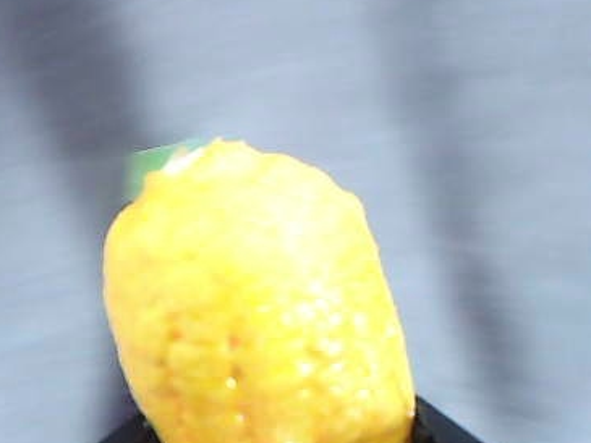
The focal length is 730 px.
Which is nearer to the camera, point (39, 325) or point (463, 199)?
point (39, 325)

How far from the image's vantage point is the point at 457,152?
381 millimetres

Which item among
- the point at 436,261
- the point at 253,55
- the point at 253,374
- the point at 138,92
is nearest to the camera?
the point at 253,374

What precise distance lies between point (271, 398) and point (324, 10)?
25.9 centimetres

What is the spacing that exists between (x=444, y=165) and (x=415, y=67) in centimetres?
5.1

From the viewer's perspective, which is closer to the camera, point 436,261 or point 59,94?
point 59,94

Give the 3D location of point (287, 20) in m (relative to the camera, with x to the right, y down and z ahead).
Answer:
(-0.004, -0.093, 0.350)

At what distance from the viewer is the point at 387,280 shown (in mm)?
359

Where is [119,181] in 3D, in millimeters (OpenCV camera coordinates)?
(-74, -17, 311)

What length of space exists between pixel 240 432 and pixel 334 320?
0.03 m

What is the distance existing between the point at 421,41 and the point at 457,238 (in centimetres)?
10.1

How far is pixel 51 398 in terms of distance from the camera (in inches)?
11.47

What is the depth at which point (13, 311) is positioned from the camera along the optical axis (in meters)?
0.29

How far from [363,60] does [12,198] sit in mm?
177

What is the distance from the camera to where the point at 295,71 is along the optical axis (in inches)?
13.80

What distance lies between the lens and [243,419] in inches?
5.46

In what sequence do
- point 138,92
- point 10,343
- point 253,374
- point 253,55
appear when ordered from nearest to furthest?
point 253,374, point 10,343, point 138,92, point 253,55

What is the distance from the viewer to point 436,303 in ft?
1.21

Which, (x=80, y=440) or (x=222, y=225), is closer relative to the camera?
(x=222, y=225)

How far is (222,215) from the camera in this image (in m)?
0.14

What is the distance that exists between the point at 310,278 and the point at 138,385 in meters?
0.04

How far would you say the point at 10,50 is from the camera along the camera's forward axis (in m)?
0.29

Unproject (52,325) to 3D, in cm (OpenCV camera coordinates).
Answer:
(-9.8, 4.2, 29.4)
